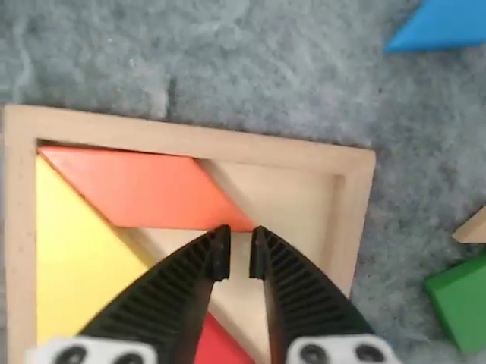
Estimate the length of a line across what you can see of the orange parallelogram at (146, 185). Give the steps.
Actual size ≈ 2.8 cm
Opposite edges: (144, 226), (148, 153)
Size in the image = √((148 − 144)² + (226 − 153)²) = 73 px
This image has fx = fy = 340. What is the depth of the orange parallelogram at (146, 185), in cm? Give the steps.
Distance from the camera = focal length × actual size ÷ size in the image = 340 × 2.8 ÷ 73 = 13.0 cm
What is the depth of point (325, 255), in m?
0.14
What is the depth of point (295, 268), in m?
0.10
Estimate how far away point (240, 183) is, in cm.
13.3
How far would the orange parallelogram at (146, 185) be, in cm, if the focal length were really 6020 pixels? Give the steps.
Distance from the camera = focal length × actual size ÷ size in the image = 6020 × 2.8 ÷ 73 = 230.9 cm
